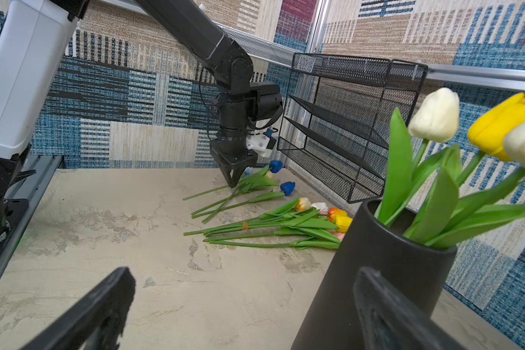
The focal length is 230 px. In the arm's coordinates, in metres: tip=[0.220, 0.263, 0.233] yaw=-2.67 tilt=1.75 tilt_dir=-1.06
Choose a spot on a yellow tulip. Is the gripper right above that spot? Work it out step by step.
Yellow tulip: pixel (487, 133)
Spot straight below the gripper: below the image
Offset right in the image ≈ 0.170 m
Offset up in the image ≈ 0.089 m
Image right, in the arm's axes = (cos(yaw), sin(yaw)) = (cos(-2.67), sin(-2.67)) = (-0.891, -0.454)
Image up, in the arm's axes = (-sin(yaw), cos(yaw)) = (0.454, -0.891)
Move = offset right · image right + offset up · image up = 0.170 · (-0.891, -0.454) + 0.089 · (0.454, -0.891) = (-0.111, -0.156) m
Goal = tip + move = (0.220, 0.263) + (-0.111, -0.156) = (0.109, 0.107) m
Length of the move = √((-0.111)² + (-0.156)²) = 0.191 m
Lined up (within 0.02 m)? 0.191 ≥ 0.02, so no
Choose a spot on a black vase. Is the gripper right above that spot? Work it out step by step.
Black vase: pixel (416, 266)
Spot straight below the gripper: below the image
Offset right in the image ≈ 0.135 m
Offset up in the image ≈ 0.062 m
Image right, in the arm's axes = (cos(yaw), sin(yaw)) = (cos(-2.67), sin(-2.67)) = (-0.891, -0.454)
Image up, in the arm's axes = (-sin(yaw), cos(yaw)) = (0.454, -0.891)
Move = offset right · image right + offset up · image up = 0.135 · (-0.891, -0.454) + 0.062 · (0.454, -0.891) = (-0.092, -0.117) m
Goal = tip + move = (0.220, 0.263) + (-0.092, -0.117) = (0.128, 0.146) m
Length of the move = √((-0.092)² + (-0.117)²) = 0.149 m
Lined up (within 0.02 m)? 0.149 ≥ 0.02, so no
